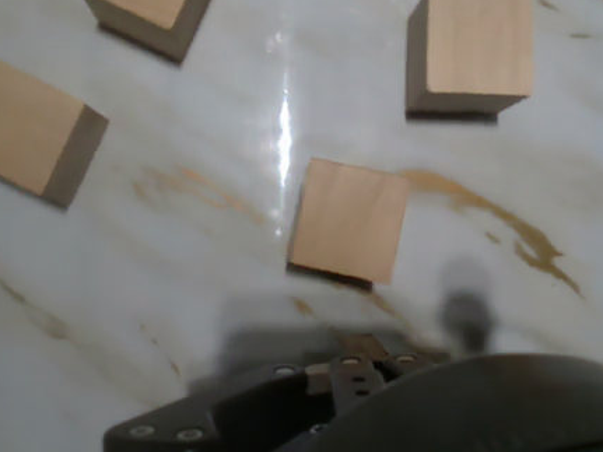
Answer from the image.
What does the small block at (x=347, y=228) measure across? A rough figure will do. 2 inches
If I'm looking through this camera, how far away is the small block at (x=347, y=228)? A rough figure will do. 12 inches
